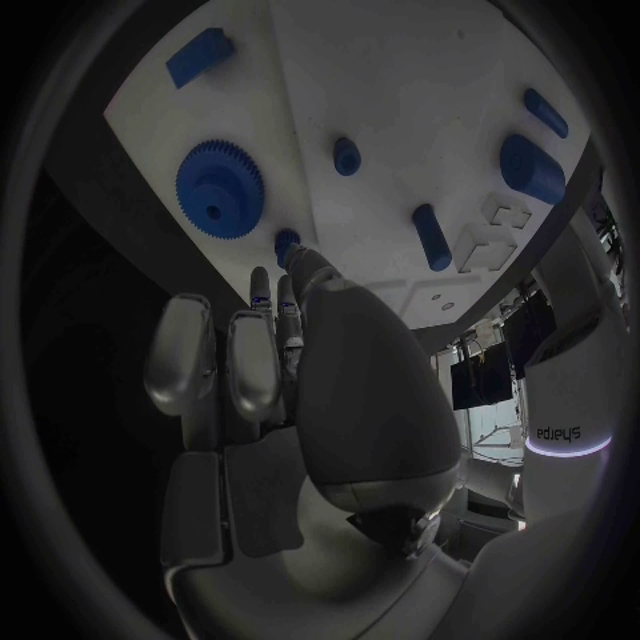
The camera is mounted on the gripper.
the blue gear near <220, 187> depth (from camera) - 8.3cm
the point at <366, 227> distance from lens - 12.4cm
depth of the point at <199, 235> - 13.1cm
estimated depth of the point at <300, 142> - 7.5cm
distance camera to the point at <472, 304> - 25.7cm
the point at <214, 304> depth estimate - 23.0cm
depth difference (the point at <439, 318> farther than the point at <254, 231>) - 15.2cm
